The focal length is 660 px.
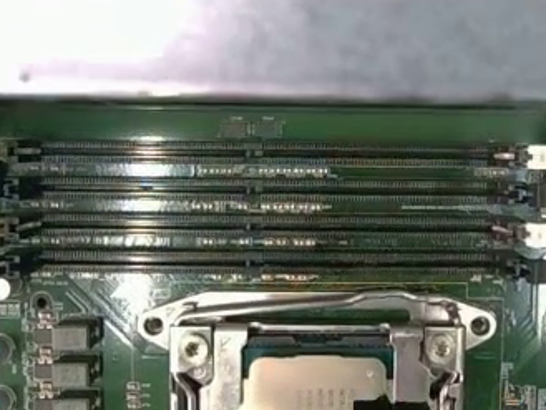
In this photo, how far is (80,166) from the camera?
19.4cm

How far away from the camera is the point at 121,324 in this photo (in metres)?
0.199

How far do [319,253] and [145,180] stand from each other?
0.054 meters

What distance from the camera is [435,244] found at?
18.8 cm

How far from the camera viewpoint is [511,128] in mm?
183

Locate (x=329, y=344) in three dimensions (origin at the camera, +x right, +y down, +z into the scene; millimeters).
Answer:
(17, 40, 190)

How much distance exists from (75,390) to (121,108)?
0.083m

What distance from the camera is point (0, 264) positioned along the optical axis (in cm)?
18.7

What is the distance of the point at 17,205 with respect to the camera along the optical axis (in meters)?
0.191

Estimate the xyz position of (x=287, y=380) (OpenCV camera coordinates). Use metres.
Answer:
(0.005, 0.050, 0.189)

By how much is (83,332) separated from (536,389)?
0.438 ft

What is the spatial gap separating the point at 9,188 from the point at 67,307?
3.9 cm

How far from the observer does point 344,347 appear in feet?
0.621

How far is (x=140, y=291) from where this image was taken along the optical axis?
198 mm
